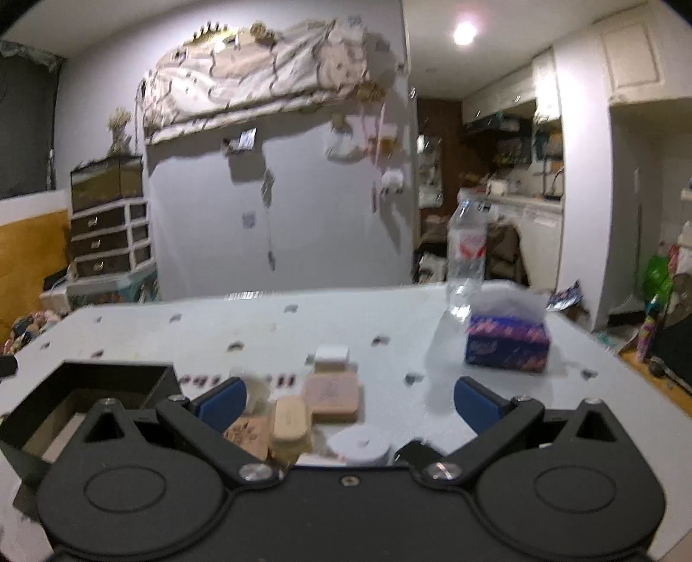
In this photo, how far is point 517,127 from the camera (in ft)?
7.468

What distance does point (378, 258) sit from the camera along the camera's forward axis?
126.8 centimetres

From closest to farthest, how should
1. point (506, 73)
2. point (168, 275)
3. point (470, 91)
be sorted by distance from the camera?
point (168, 275) → point (506, 73) → point (470, 91)

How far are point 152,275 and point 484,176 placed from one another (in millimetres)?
3134

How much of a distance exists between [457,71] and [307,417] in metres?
2.736

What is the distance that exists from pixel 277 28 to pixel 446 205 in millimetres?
2574

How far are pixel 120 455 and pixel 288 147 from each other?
1.234m

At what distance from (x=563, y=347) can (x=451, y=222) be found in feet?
0.932

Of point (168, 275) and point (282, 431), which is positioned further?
point (168, 275)

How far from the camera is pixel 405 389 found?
369 millimetres

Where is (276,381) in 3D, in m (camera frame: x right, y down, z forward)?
(-0.099, 0.104, 0.396)

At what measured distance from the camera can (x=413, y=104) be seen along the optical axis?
109.9cm

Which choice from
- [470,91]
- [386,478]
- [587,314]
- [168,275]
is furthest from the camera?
[470,91]

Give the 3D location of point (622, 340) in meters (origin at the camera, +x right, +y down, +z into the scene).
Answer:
(1.396, 0.209, 1.231)

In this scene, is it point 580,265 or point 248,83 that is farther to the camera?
point 580,265

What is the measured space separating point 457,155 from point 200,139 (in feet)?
8.933

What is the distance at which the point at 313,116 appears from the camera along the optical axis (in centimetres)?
106.5

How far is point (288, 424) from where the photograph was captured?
0.264 m

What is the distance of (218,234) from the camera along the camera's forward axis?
1204 millimetres

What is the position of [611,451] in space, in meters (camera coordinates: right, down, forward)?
(0.058, 0.034, 0.049)

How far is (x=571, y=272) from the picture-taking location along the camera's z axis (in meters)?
1.534

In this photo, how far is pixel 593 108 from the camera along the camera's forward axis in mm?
1087

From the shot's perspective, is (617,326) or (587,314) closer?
(617,326)
